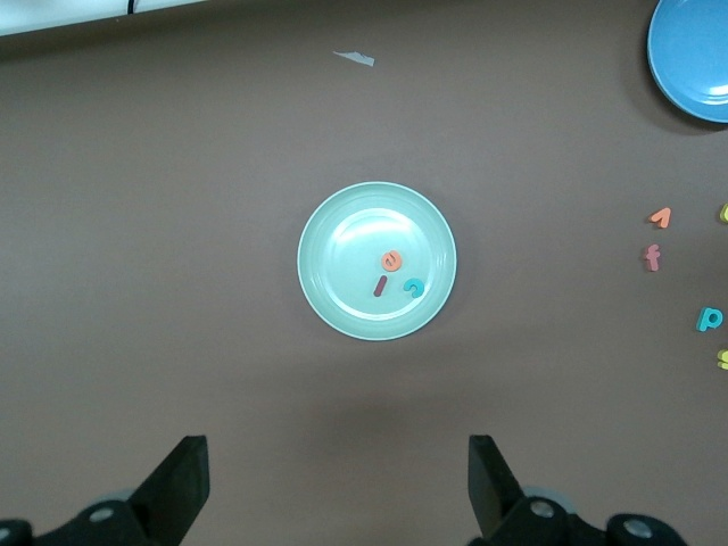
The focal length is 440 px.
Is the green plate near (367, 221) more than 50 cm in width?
No.
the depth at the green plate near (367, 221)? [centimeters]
Approx. 56.3 cm.
